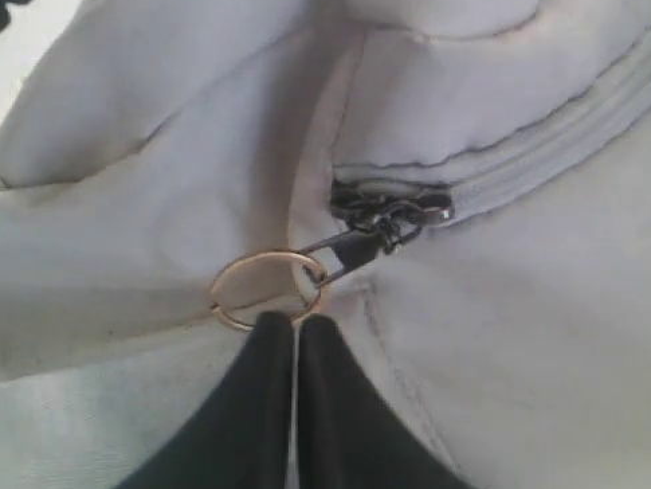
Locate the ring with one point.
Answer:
(259,286)

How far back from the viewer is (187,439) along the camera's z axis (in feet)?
0.256

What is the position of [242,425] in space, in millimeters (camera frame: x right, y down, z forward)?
(-10, 22, 82)

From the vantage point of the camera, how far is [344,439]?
8.0cm

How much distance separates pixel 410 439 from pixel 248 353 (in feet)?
0.094

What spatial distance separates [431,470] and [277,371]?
1.11 inches

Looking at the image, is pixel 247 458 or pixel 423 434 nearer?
pixel 247 458

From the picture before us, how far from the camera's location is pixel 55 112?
152 millimetres

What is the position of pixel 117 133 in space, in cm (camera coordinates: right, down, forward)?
(-5.1, -2.7, 15.8)

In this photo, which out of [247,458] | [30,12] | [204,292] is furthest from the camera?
[30,12]

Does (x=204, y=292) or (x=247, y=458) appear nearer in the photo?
(x=247, y=458)

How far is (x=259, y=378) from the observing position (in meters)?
0.093

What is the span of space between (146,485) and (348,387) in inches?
1.28

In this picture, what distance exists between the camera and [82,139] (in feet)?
0.517

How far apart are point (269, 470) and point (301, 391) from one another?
28 mm

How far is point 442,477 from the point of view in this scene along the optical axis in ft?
0.245

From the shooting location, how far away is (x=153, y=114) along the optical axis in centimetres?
15.5

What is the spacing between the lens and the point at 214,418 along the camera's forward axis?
0.272ft

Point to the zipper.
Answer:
(387,210)
